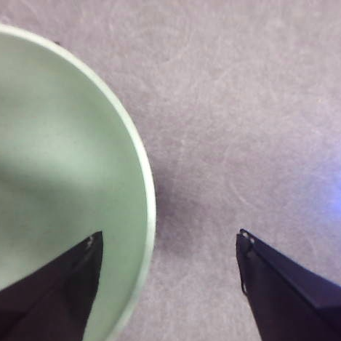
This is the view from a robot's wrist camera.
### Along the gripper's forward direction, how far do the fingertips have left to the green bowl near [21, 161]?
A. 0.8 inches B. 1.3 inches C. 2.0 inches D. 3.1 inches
D

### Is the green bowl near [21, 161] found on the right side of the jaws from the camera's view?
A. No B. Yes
A

